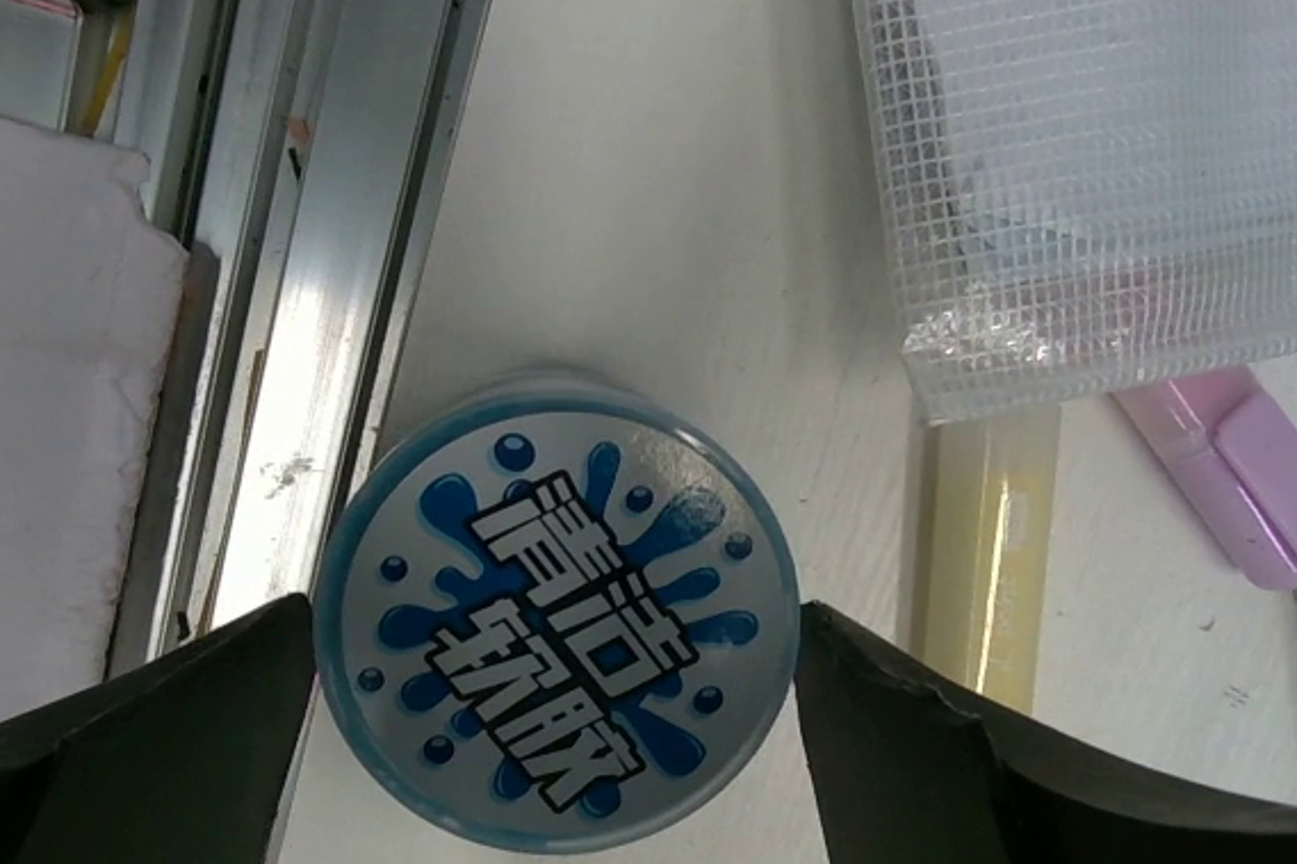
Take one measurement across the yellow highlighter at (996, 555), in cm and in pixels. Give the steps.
Actual size: about 2.5 cm
Endpoints: (919, 549), (1046, 560)
Size in pixels = sqrt((1046 - 919)^2 + (560 - 549)^2) = 127 px
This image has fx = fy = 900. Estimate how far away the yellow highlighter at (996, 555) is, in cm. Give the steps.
Distance from the camera = focal length * actual size / size in pixels = 900 * 2.5 / 127 = 17.7 cm
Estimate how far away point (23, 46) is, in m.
0.160
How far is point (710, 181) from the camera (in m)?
0.173
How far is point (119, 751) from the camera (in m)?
0.088
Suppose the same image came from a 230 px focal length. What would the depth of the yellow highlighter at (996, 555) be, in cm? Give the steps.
Distance from the camera = focal length * actual size / size in pixels = 230 * 2.5 / 127 = 4.5 cm
